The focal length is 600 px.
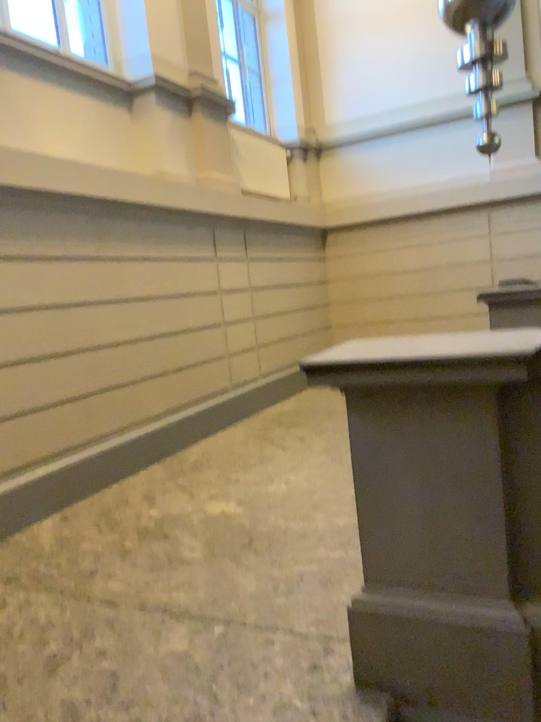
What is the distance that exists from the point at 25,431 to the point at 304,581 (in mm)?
1976

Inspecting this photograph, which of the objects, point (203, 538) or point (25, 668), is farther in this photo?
point (203, 538)

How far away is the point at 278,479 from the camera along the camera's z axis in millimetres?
3756

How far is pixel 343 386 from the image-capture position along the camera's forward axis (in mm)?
1617

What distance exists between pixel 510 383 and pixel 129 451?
3.28 meters

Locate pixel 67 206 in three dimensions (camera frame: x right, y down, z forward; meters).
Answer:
(-1.31, -0.96, 3.91)

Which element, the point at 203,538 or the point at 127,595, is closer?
the point at 127,595

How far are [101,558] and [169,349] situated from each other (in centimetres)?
222

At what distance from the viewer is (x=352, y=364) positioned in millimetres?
1585

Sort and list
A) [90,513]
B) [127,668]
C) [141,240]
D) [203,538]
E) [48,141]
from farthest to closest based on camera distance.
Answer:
1. [141,240]
2. [48,141]
3. [90,513]
4. [203,538]
5. [127,668]

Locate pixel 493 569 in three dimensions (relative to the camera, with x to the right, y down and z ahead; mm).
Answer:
(589, 569, 1577)

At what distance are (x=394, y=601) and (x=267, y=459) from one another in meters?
2.58

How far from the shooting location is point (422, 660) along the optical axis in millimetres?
1648

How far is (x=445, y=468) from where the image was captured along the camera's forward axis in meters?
1.59

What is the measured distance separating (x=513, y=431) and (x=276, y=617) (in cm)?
116

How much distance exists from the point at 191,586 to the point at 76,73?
393cm

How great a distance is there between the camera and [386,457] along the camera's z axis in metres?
1.65

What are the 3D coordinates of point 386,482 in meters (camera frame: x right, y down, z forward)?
(0.32, 0.36, 1.66)

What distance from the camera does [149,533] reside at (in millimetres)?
3100

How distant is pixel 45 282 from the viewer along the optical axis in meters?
3.69

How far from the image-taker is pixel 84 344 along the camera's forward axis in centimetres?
397

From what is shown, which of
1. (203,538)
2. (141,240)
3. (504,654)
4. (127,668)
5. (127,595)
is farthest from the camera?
(141,240)
